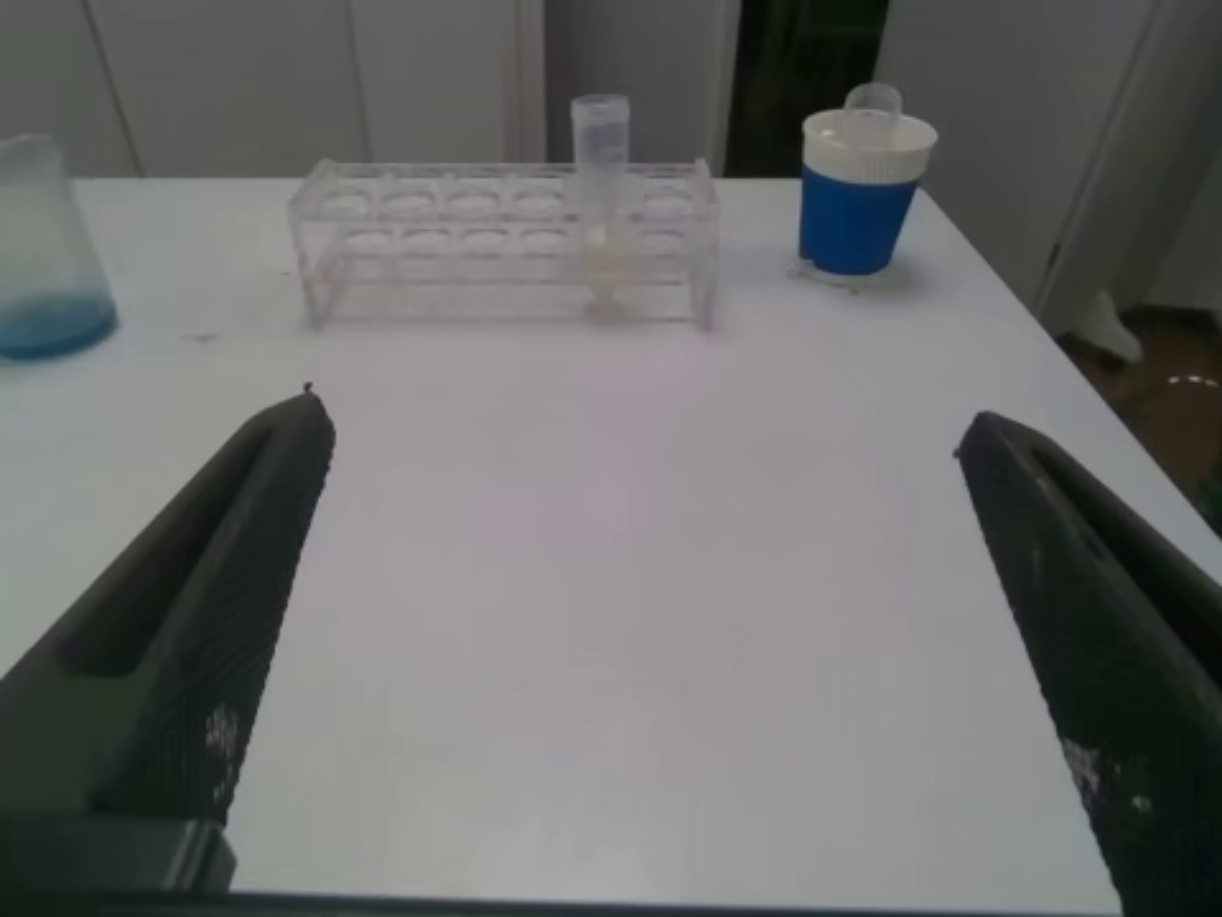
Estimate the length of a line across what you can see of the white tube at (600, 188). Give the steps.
True size ≈ 12.3 cm
Edge pixels: (599, 95), (603, 319)
Size in the image = √((603 − 599)² + (319 − 95)²) = 224 px
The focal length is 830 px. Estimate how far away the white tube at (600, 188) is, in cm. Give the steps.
Distance from the camera = focal length × true size / size in the image = 830 × 12.3 / 224 = 45.6 cm
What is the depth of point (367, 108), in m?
1.341
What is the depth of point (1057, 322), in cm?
167.2
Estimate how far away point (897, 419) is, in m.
0.416
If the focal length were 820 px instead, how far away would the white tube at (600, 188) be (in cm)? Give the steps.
Distance from the camera = focal length × true size / size in the image = 820 × 12.3 / 224 = 45.0 cm
